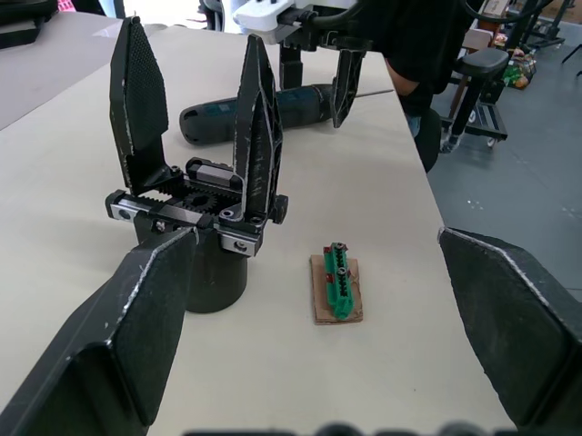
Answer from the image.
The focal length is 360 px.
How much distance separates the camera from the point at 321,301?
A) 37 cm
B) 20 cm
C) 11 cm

B)

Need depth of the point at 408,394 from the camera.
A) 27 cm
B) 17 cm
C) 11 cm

B)

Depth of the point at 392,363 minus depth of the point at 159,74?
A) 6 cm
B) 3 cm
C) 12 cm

B)

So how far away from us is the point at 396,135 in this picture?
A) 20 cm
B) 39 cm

B)

